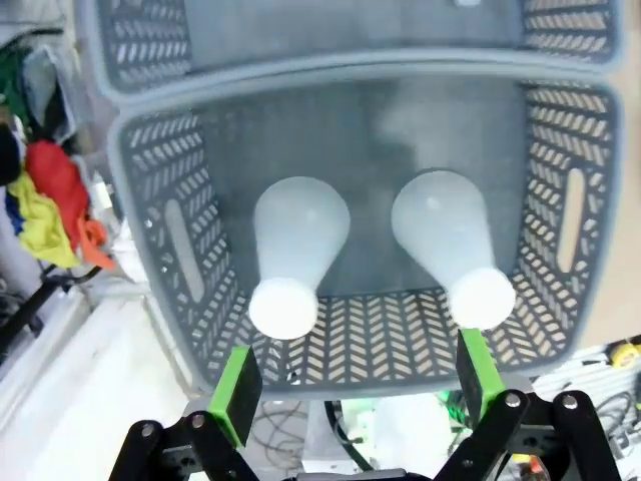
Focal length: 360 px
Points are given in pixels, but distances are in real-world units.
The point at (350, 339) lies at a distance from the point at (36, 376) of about 143.0 centimetres.
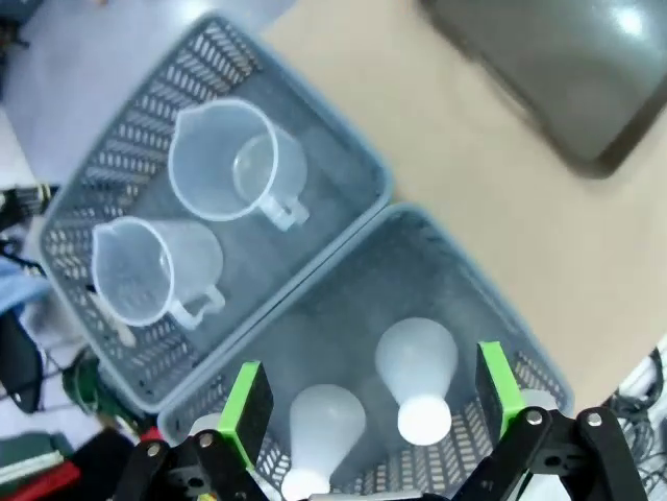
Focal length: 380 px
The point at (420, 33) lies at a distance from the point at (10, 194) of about 109.3 centimetres.
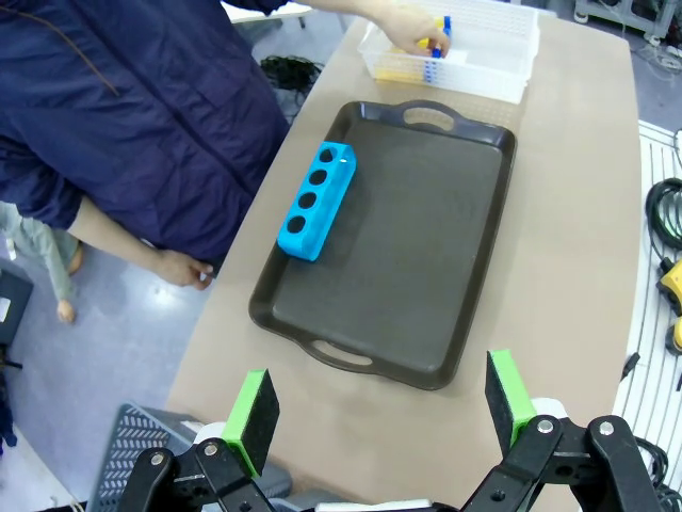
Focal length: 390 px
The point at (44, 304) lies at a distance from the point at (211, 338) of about 227.0 centimetres.
